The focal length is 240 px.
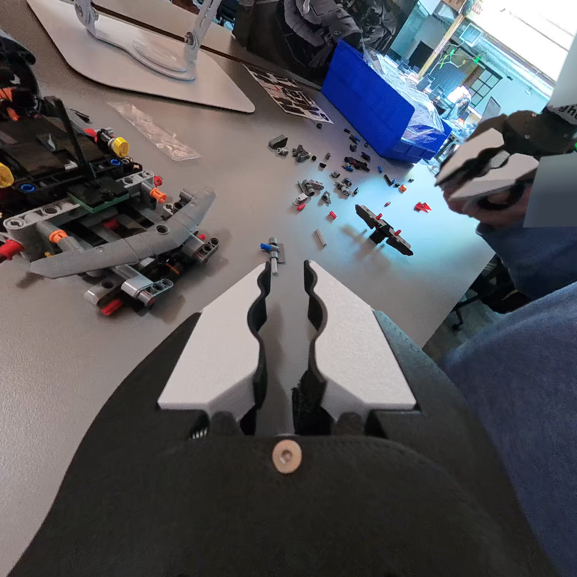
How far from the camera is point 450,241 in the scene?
1.509 ft

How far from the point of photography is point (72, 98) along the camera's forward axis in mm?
215

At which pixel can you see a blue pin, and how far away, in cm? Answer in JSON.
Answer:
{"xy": [264, 246], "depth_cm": 21.5}

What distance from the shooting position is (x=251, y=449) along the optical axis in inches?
1.97

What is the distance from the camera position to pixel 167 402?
0.207ft

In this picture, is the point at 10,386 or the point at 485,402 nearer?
the point at 10,386

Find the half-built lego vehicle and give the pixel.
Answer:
[93, 212]

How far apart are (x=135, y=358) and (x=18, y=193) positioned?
97 mm

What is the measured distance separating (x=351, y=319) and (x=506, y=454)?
203mm

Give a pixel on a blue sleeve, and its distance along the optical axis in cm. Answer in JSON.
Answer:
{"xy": [530, 406], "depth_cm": 18.5}

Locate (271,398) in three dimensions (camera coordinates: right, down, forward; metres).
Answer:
(-0.010, 0.069, 0.152)

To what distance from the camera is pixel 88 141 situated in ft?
0.470

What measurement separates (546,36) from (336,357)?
7395 mm

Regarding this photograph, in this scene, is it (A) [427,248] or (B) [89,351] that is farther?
(A) [427,248]

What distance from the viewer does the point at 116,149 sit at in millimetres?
151

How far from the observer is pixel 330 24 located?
557 mm

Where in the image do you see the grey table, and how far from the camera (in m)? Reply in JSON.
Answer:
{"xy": [62, 359], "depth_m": 0.117}

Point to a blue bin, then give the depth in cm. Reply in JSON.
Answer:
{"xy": [374, 106], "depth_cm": 53.3}

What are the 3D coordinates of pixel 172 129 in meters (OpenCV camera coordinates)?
(-0.123, -0.168, 0.256)

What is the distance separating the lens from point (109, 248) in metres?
0.119

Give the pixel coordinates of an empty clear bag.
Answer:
[153,131]

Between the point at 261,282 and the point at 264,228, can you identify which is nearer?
the point at 261,282

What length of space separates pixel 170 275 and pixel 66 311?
0.179 feet
